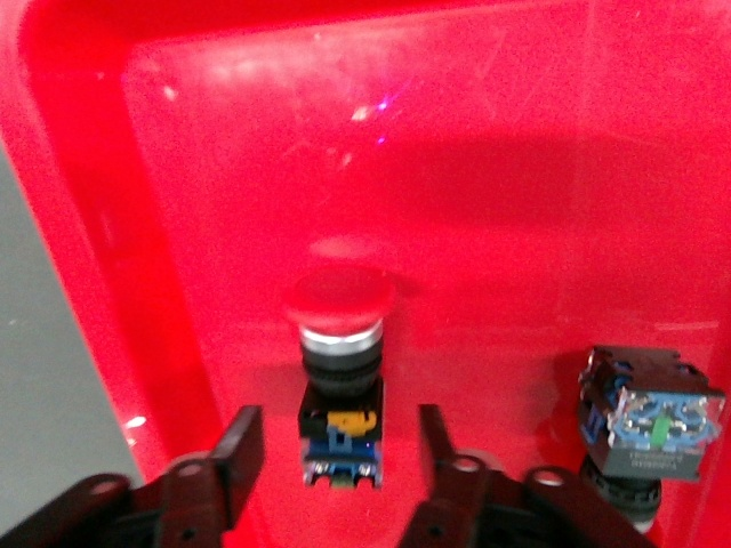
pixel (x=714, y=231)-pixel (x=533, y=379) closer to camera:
Pixel (x=714, y=231).
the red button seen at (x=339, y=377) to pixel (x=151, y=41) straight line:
12.3 centimetres.
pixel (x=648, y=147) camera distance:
14.3 centimetres.
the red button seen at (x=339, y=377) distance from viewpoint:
14.8 centimetres.
